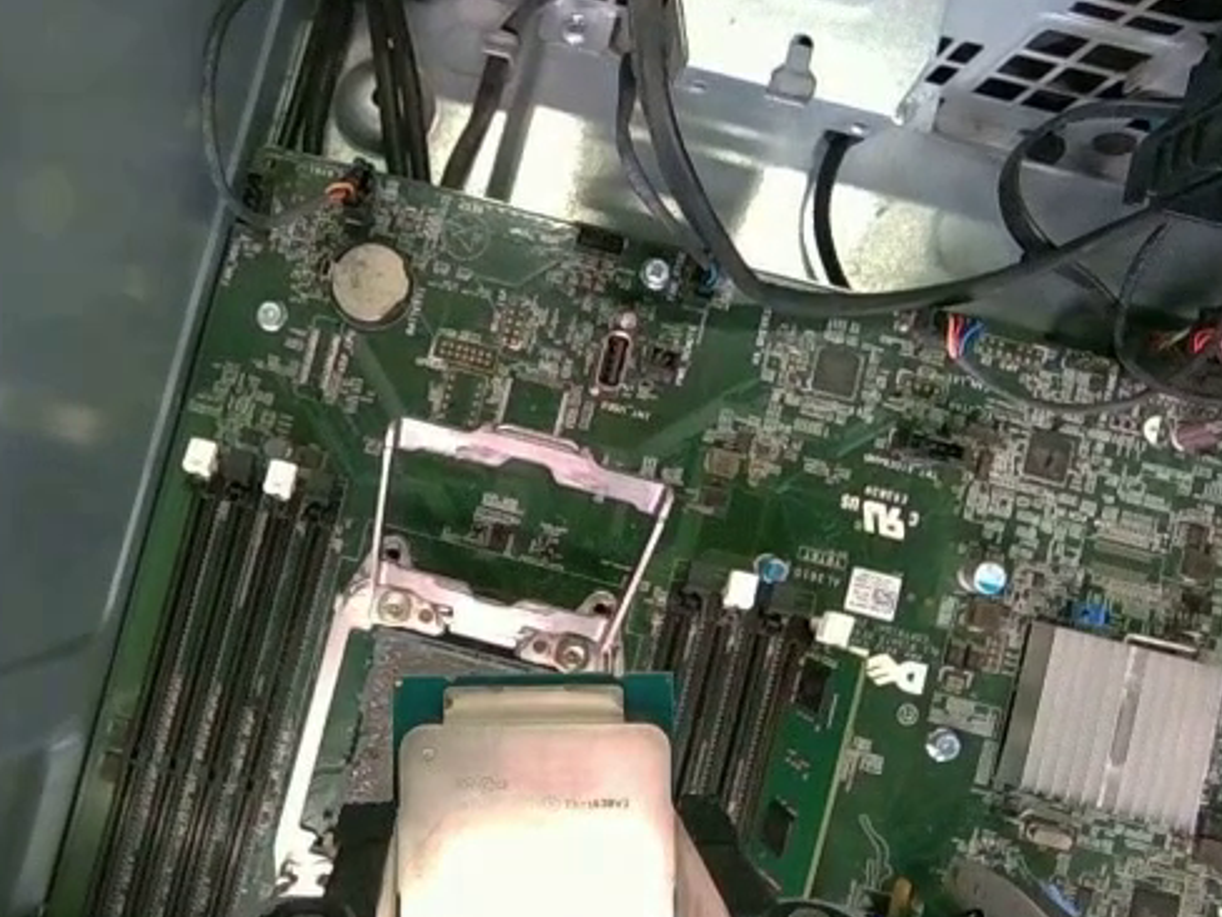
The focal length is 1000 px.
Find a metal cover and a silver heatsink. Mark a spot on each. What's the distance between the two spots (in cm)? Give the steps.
Metal cover: at (537, 828), depth ~ 14.9 cm
Silver heatsink: at (1115, 720), depth ~ 23.8 cm
Difference across the image ~ 14.6 cm
Depth difference = 23.8 - 14.9 = 8.9 cm
Straight-line distance = sqrt(difference across the image**2 + depth difference**2) = sqrt(14.6**2 + 8.9**2) = 17.1 cm
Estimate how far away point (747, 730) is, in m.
0.247
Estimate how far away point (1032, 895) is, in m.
0.202
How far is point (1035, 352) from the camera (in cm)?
25.7
